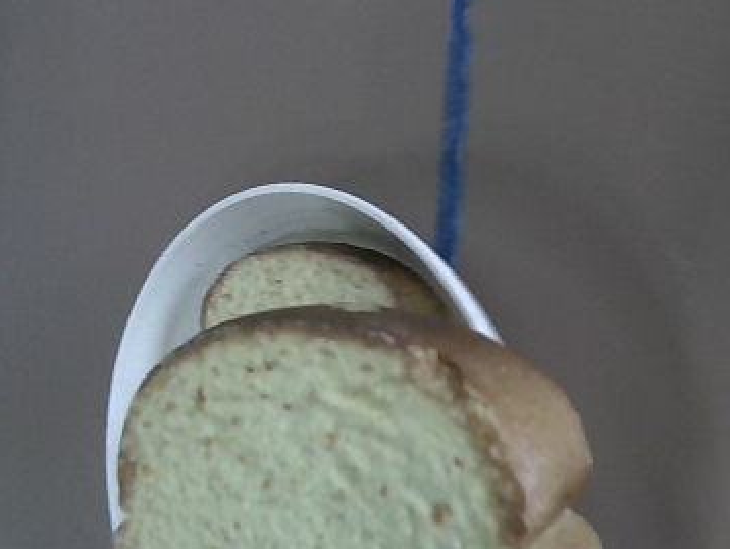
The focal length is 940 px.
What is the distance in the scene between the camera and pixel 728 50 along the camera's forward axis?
23.9 centimetres

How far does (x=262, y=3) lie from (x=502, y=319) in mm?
161

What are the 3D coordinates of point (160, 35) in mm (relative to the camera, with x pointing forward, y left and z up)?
(407, 86, 100)

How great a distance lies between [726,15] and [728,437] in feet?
0.361

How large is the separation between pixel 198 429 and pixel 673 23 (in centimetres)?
16.4

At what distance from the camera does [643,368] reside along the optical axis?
255mm

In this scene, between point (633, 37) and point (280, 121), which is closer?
point (633, 37)

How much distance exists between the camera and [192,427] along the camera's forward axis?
18.7cm

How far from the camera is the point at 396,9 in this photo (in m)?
0.317

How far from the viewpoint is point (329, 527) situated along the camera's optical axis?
0.166 metres

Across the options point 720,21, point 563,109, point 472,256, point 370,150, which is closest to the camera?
point 720,21

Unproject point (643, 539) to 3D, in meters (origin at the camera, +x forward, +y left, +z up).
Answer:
(0.254, -0.077, -0.073)

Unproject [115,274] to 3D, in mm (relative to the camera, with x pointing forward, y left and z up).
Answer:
(431, 111, 0)

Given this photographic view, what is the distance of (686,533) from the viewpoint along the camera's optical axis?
0.246 metres

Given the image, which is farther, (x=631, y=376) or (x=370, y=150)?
(x=370, y=150)

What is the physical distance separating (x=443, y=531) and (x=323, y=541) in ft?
0.086

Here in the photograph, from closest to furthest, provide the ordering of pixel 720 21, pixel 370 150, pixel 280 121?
1. pixel 720 21
2. pixel 370 150
3. pixel 280 121

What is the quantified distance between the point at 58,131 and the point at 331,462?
34.3cm

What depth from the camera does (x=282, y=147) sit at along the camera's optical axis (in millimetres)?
355

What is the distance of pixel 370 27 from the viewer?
0.325 metres

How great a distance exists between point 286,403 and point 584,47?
15.2cm

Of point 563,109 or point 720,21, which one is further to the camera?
point 563,109

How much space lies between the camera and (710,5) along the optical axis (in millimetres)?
243
